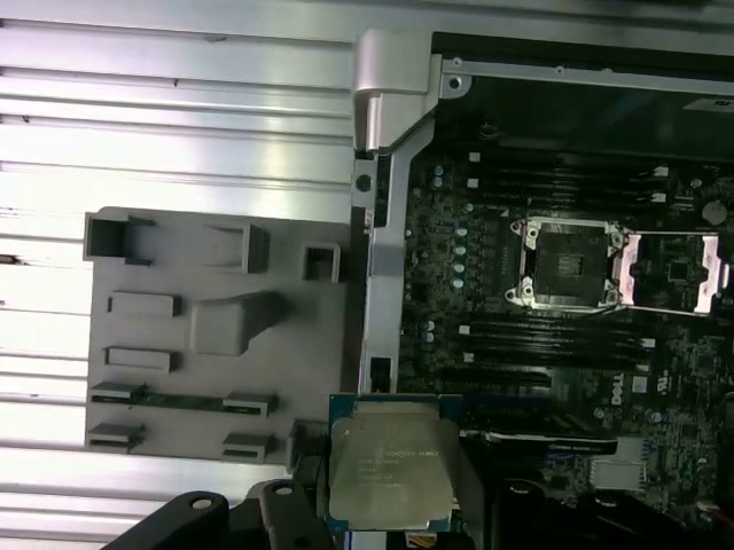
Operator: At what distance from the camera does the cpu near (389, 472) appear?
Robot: 147 millimeters
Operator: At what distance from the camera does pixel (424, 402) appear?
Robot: 153 millimeters
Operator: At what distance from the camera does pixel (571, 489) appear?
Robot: 378 millimeters
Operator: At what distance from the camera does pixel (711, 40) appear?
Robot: 382 millimeters
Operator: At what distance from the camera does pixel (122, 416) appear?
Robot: 382 millimeters
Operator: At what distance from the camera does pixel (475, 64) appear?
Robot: 218 millimeters
